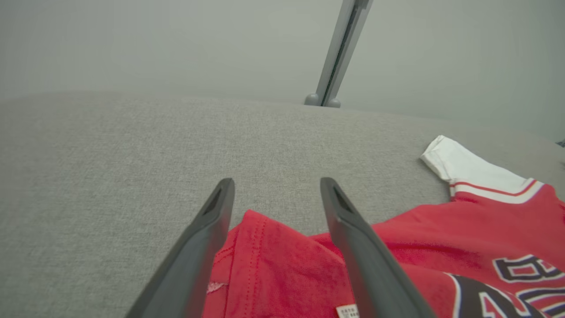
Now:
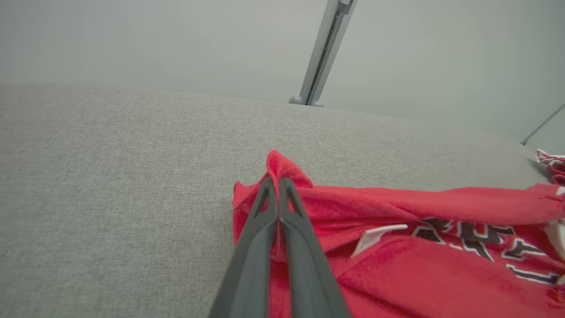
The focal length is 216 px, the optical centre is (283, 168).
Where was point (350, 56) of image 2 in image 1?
[368, 52]
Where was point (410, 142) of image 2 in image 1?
[424, 146]
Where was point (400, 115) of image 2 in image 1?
[422, 113]
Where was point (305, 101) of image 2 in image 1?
[322, 99]
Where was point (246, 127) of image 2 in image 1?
[252, 132]
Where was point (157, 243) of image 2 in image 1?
[158, 248]
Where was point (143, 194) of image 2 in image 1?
[149, 201]
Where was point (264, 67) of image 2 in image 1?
[279, 66]
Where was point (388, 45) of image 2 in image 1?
[409, 40]
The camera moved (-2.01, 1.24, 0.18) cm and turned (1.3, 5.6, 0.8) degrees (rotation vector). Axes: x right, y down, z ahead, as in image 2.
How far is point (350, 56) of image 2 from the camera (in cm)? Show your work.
Match in image 1: (368, 52)
Lens distortion: small
With the camera's turn undone = (368, 52) rotated by (-1.3, -5.6, -0.8) degrees = (342, 61)
Disparity in x = 342 - 350 = -8 px, too small to triangulate
Depth by eye: about 59.1 cm
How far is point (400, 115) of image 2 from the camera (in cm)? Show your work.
Match in image 1: (422, 113)
Lens distortion: small
With the camera's turn undone = (422, 113) rotated by (-1.3, -5.6, -0.8) degrees = (393, 119)
Disparity in x = 393 - 400 = -7 px, too small to triangulate
Depth by eye: about 75.6 cm
